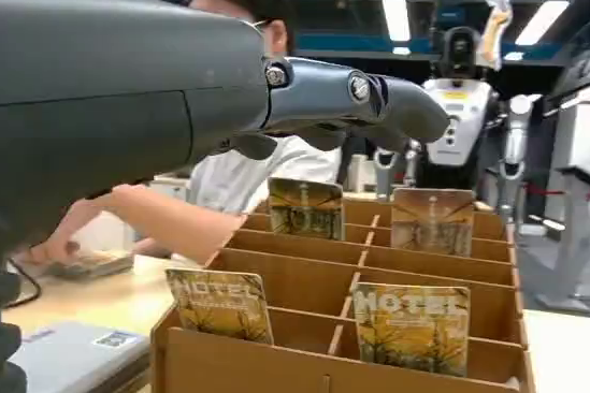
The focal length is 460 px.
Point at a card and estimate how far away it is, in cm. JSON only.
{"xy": [409, 316], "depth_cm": 21.6}
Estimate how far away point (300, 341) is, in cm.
26.3
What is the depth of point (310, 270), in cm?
30.1
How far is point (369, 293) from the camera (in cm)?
21.5
